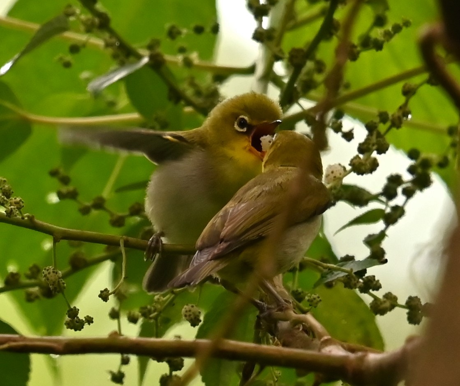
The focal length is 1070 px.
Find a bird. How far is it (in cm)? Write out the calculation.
Pixel: (192, 170)
Endpoints: (142, 287), (264, 95)
Apparent size = sqrt((264 - 142)^2 + (287 - 95)^2) = 227 px
True size ≈ 10.5 cm
Distance = focal length * true size / apparent size = 1070 * 10.5 / 227 = 49.5 cm
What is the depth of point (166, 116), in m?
0.474
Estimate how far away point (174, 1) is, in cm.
55.2
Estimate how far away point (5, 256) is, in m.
0.498
